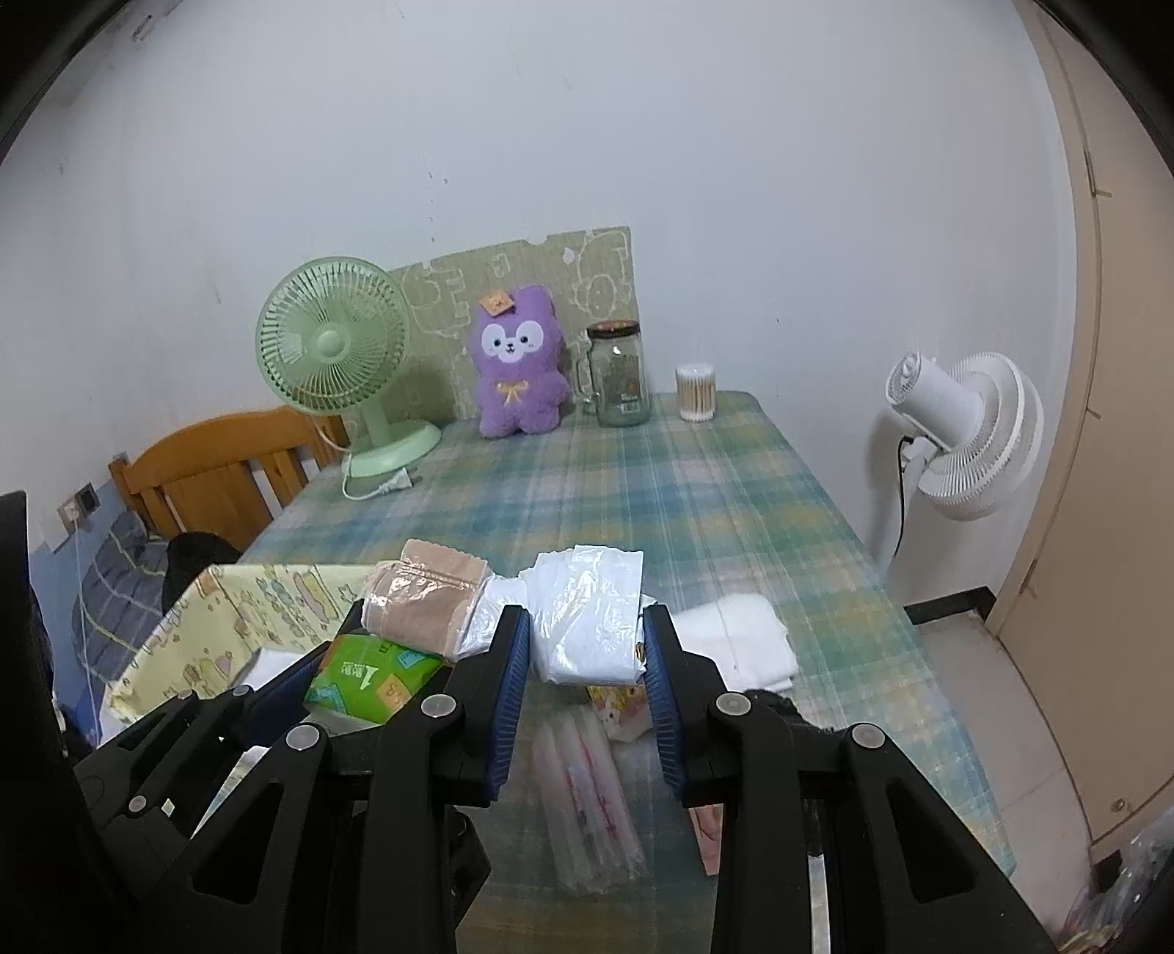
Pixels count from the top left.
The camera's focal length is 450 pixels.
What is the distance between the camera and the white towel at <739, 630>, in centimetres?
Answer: 26.4 centimeters.
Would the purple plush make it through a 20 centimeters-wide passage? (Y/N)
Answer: Y.
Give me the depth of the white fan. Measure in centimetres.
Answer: 54.6 centimeters.
